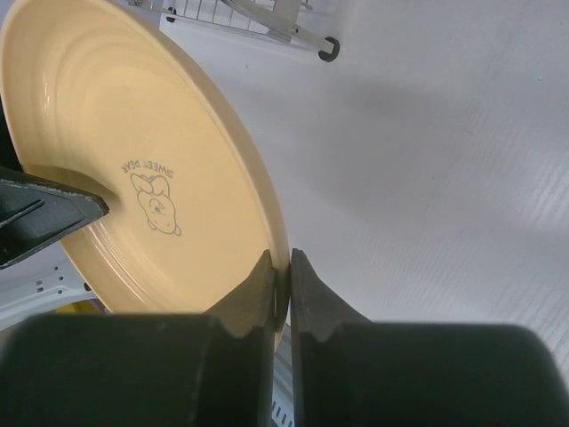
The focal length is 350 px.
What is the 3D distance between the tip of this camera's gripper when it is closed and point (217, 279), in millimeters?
54

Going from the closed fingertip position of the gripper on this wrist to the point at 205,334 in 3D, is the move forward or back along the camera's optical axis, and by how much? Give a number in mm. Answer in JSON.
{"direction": "back", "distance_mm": 113}

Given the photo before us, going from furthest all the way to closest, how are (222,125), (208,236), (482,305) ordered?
1. (482,305)
2. (208,236)
3. (222,125)

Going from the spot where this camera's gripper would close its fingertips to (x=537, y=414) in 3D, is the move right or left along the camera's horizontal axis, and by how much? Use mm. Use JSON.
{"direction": "right", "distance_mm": 22}

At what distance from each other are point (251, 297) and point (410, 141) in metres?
0.257

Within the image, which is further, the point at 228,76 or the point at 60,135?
the point at 228,76

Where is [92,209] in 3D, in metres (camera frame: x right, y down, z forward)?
(-0.114, -0.005, 0.202)

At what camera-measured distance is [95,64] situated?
160 mm

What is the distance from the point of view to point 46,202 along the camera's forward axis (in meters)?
0.203

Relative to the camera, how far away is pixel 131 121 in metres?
0.169

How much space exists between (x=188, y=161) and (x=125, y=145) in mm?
48

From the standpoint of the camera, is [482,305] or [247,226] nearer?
[247,226]

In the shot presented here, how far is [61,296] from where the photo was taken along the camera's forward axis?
45.8 centimetres

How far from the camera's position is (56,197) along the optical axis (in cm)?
20.0

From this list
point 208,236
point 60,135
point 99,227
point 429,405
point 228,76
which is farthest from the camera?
point 228,76

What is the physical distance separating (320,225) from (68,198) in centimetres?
24.4

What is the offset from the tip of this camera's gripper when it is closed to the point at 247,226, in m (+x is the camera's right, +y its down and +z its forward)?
(-0.015, -0.014, 0.002)

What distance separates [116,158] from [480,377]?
0.660 feet

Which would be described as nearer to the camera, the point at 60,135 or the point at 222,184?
the point at 222,184

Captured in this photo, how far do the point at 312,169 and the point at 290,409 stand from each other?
0.958 feet

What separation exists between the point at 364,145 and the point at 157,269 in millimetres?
220

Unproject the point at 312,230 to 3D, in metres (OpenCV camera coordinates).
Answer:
(0.030, 0.014, 0.386)

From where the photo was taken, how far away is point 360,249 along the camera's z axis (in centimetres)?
34.3

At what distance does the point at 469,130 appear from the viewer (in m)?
0.267

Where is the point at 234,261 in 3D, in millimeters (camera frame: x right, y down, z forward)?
(-25, 21, 170)

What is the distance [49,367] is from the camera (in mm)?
31

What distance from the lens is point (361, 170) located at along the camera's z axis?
0.339 metres
